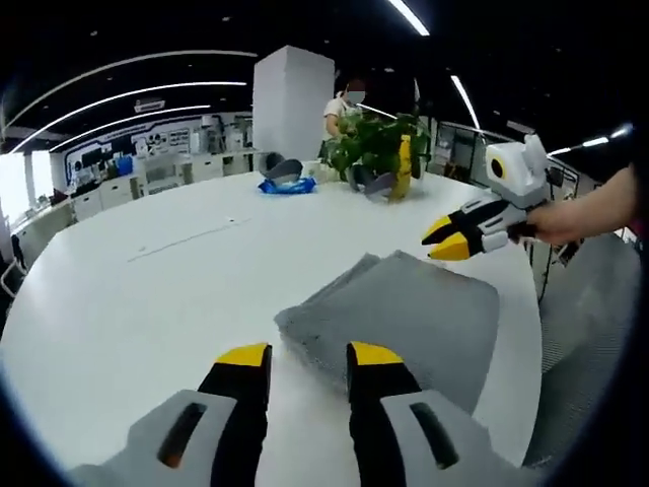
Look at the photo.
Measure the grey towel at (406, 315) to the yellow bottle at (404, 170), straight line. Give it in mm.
566
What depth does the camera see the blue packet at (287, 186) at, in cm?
62.9
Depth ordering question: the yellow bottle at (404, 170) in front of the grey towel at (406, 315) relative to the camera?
nope
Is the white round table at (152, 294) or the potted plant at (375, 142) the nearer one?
white round table
